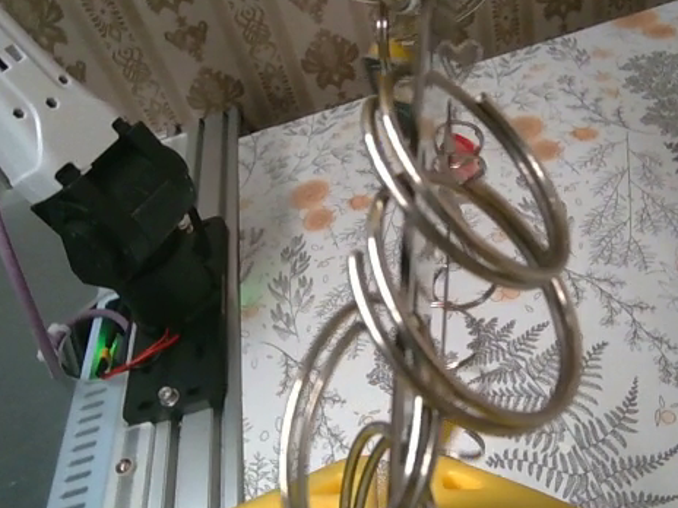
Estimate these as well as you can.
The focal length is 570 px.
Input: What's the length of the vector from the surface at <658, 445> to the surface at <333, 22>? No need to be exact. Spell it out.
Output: fifty-four centimetres
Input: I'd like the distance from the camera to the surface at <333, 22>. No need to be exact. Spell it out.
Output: sixty-five centimetres
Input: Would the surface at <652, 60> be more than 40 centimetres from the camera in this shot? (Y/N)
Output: Y
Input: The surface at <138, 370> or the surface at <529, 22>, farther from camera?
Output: the surface at <529, 22>
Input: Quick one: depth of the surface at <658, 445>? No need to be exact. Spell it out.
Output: twenty-eight centimetres
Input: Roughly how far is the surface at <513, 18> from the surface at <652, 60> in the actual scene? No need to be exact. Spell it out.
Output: nineteen centimetres
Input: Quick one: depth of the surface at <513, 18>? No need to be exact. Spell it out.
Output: sixty-seven centimetres
